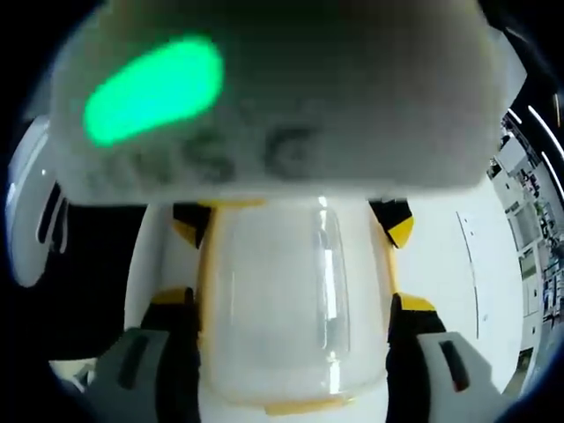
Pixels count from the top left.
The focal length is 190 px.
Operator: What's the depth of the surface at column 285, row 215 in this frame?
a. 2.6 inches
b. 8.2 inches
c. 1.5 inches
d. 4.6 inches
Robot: b
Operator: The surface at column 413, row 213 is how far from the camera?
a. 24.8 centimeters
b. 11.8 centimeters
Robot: a
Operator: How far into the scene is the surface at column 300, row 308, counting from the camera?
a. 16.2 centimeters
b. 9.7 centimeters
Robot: a
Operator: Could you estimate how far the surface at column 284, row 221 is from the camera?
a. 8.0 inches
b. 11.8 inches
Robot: a
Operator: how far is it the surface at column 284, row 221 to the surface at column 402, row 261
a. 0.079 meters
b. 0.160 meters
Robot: b
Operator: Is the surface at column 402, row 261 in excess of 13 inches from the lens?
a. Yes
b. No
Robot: b
